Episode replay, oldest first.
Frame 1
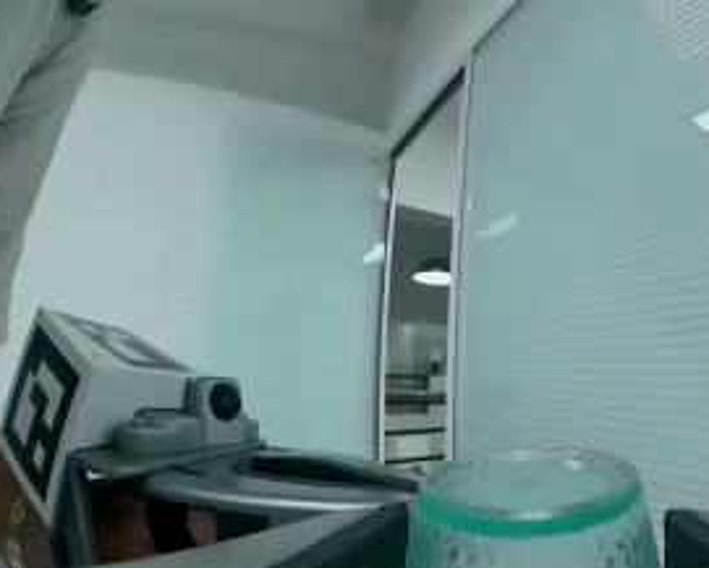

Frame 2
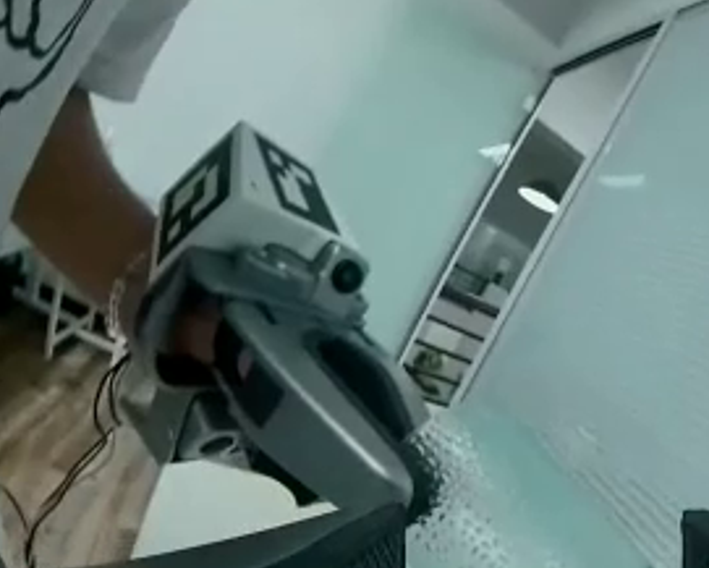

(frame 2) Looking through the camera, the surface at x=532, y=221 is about 2.07 m away.
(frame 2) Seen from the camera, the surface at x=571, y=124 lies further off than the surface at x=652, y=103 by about 1.00 m.
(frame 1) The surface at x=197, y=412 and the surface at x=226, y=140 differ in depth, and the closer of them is the surface at x=197, y=412.
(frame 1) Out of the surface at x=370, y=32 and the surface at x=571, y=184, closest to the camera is the surface at x=571, y=184.
